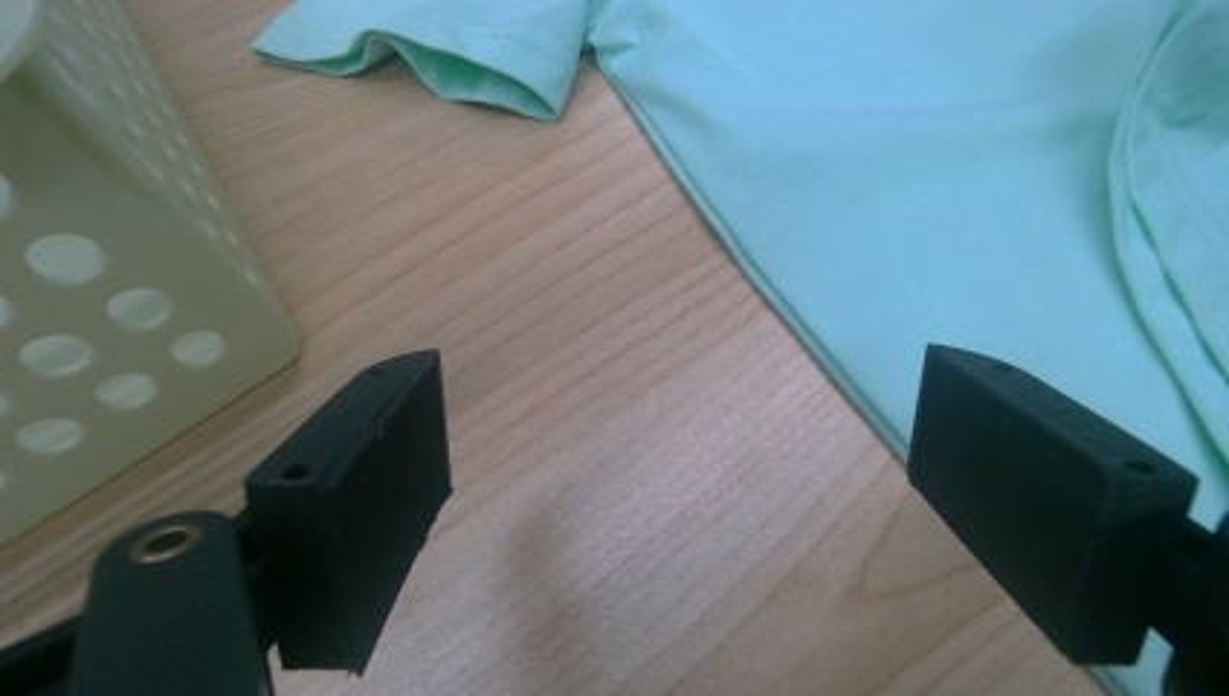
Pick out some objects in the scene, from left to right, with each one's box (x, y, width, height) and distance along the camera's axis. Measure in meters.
1. beige plastic basket: [0, 0, 299, 542]; 0.113 m
2. mint green shirt: [255, 0, 974, 525]; 0.152 m

